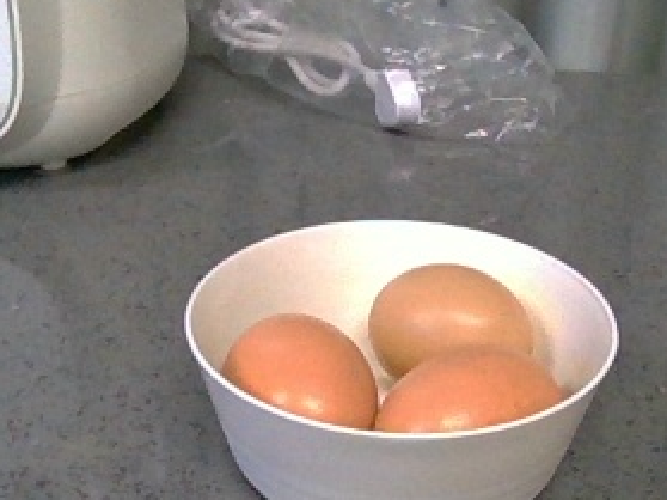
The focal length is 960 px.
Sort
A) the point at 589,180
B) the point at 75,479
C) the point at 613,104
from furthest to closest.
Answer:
the point at 613,104
the point at 589,180
the point at 75,479

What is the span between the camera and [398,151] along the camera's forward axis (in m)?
0.539

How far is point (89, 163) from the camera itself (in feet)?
1.681

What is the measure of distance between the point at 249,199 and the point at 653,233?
19.2 centimetres

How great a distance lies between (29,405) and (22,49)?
0.606ft

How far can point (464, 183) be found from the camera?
0.494m

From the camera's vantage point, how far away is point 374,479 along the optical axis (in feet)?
0.740

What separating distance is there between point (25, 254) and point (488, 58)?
286 millimetres

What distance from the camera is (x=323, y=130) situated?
1.866 ft

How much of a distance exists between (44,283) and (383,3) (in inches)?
11.14

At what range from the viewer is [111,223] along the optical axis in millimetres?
443

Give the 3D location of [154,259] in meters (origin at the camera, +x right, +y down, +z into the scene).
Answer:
(-0.076, 0.005, 0.409)

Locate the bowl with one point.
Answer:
[402,458]

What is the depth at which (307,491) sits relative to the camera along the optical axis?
238 mm

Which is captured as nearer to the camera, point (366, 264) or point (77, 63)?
point (366, 264)

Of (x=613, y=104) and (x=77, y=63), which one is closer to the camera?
(x=77, y=63)

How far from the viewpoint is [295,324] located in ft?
0.886

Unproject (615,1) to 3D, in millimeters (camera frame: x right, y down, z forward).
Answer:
(198, -173, 679)
